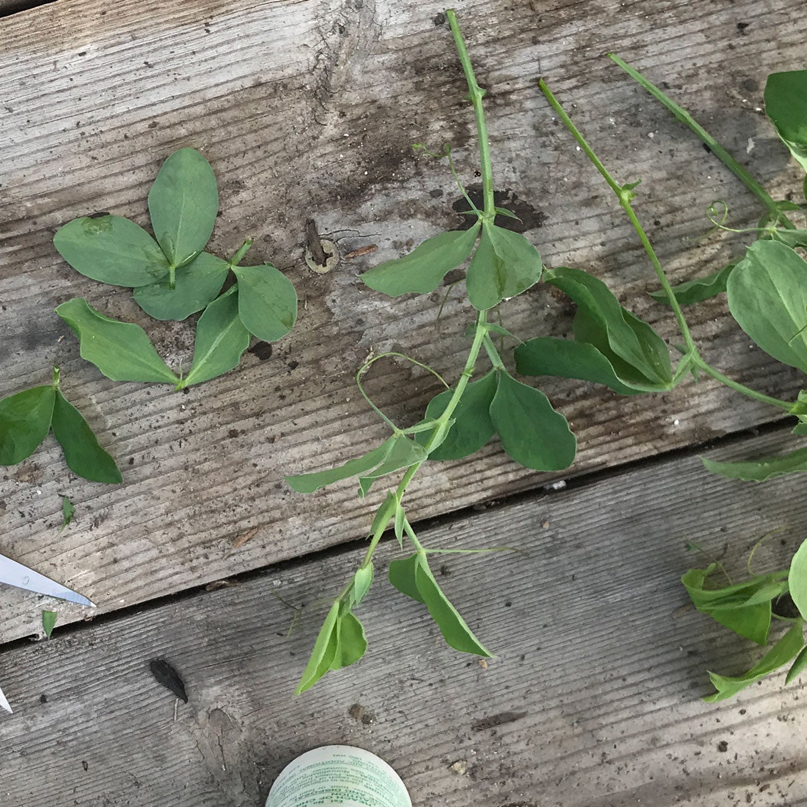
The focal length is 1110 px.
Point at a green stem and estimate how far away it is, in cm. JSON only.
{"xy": [653, 257], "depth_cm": 32.0}
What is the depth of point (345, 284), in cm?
35.3
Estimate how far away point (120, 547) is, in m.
0.358
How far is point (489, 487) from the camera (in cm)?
36.0
